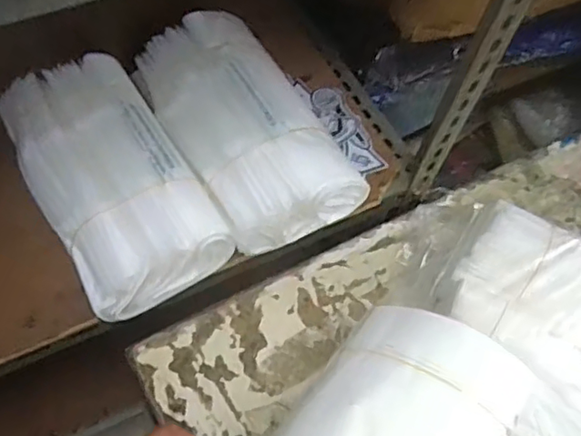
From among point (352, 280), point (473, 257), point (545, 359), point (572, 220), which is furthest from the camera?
point (572, 220)

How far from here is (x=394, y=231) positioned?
0.710m

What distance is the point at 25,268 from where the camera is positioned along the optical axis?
591 mm

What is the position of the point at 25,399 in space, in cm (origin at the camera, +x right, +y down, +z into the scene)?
(-41.9, 28.6, 92.1)

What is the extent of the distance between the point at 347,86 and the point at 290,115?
0.621ft

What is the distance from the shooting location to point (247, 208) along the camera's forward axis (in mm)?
562

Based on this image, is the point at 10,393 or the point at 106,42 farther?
the point at 10,393

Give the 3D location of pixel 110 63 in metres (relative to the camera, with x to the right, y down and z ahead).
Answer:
(-0.188, -0.162, 0.625)

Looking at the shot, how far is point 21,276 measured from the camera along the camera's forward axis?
0.588 meters

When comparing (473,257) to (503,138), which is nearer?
(473,257)

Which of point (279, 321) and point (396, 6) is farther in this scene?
point (396, 6)

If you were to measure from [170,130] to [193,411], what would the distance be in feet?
0.932

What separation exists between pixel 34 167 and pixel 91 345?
1.621ft

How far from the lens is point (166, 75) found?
64.3 cm

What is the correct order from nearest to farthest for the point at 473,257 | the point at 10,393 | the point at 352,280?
the point at 473,257 < the point at 352,280 < the point at 10,393

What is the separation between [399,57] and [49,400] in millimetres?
761

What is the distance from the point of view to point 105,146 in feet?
1.861

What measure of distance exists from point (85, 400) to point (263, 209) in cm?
62.0

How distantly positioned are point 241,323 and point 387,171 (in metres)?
0.241

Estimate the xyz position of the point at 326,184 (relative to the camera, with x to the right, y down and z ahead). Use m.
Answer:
(0.034, -0.032, 0.577)

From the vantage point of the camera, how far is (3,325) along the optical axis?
566 millimetres

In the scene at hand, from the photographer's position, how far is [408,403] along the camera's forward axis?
417 millimetres

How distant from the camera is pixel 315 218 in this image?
0.614 meters
